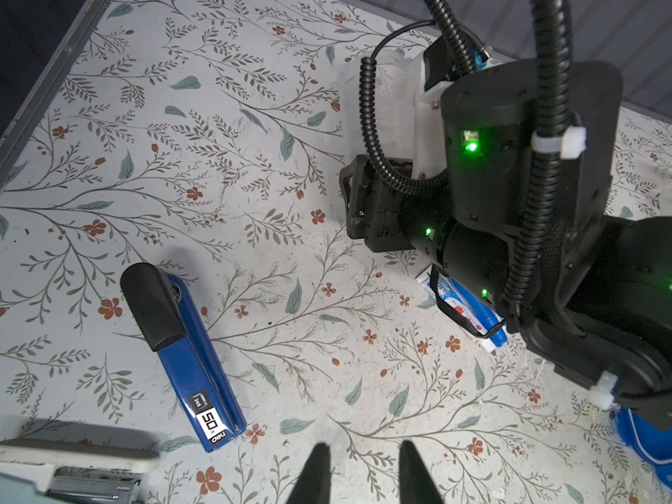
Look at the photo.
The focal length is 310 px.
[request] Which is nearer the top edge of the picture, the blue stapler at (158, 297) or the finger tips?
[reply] the blue stapler at (158, 297)
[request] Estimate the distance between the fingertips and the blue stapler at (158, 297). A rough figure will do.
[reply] approximately 8in
